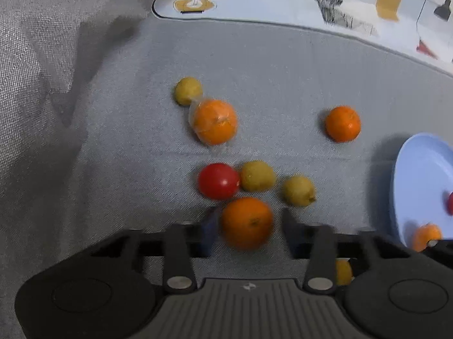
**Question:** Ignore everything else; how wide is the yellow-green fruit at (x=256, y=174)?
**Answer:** 29 millimetres.

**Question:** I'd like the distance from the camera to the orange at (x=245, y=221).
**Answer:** 143 millimetres.

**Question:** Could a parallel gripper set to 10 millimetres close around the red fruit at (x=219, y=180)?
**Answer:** No.

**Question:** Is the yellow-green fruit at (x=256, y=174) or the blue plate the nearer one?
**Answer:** The yellow-green fruit.

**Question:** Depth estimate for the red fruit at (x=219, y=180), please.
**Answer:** 173 millimetres.

